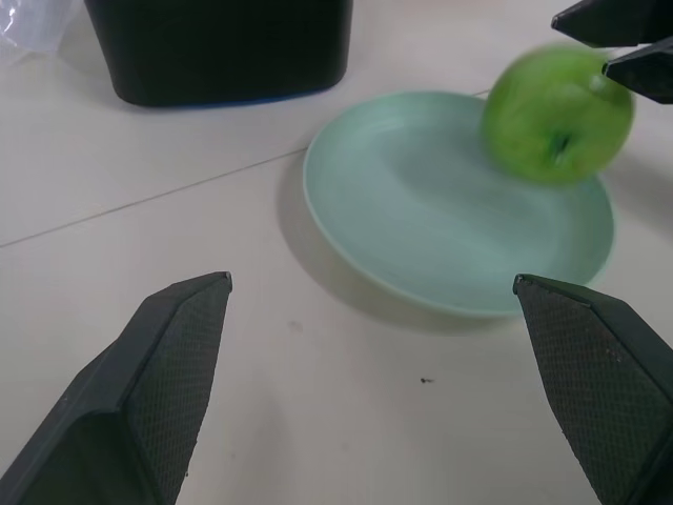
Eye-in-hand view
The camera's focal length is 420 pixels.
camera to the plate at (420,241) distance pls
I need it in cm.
~25 centimeters
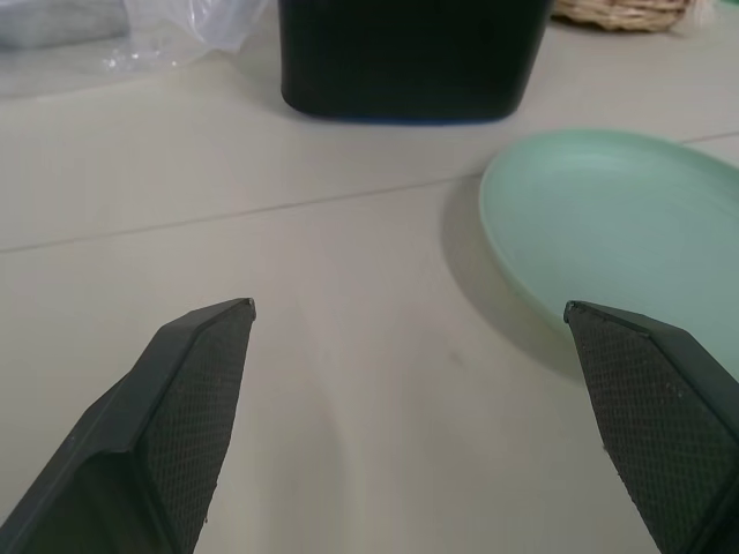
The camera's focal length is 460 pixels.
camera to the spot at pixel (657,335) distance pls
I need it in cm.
~7 centimeters
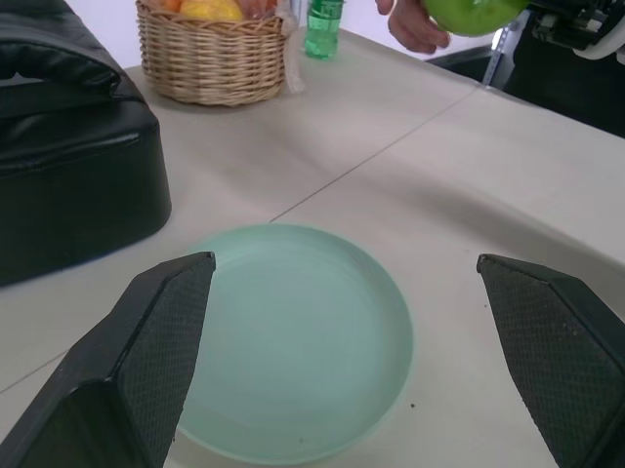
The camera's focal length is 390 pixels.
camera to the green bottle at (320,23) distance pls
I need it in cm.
~66 centimeters
